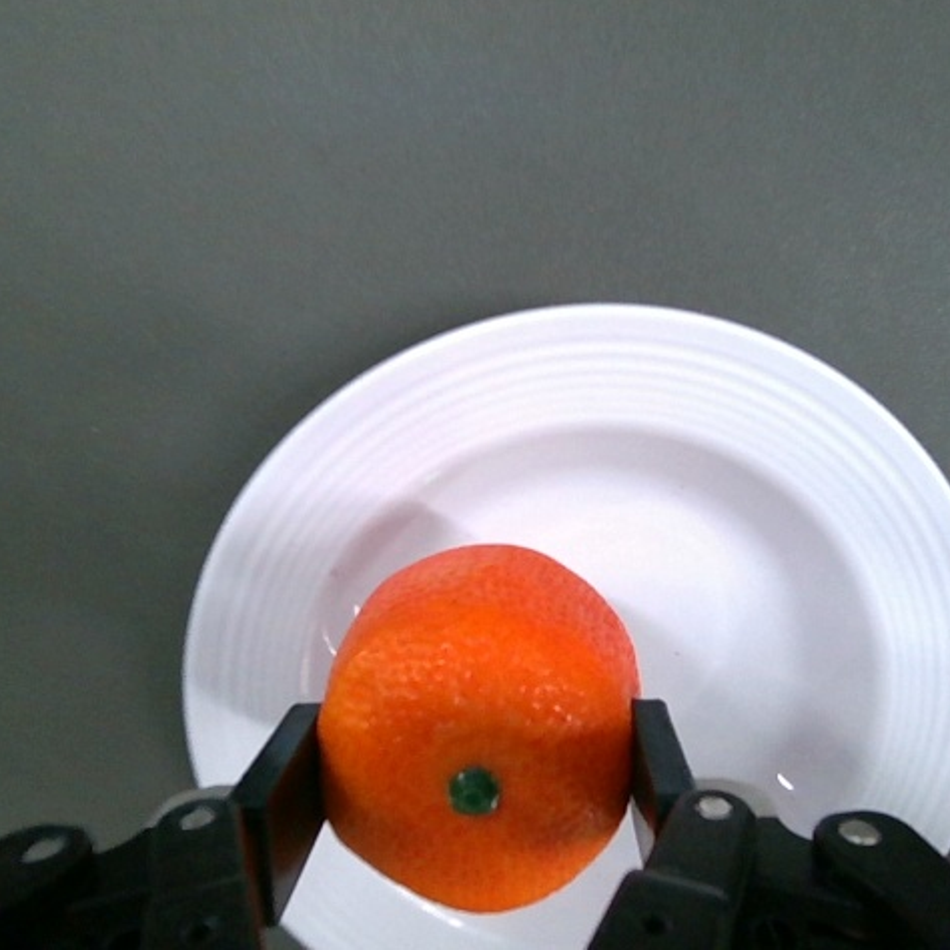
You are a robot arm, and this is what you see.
Question: Jaw opening for the orange at (478, 720), in mm? Roughly is fine. Just the number.
Answer: 57

Question: For this image, determine the depth of the orange at (478, 720). Answer in mm. Roughly is fine. Just the number.
Answer: 134

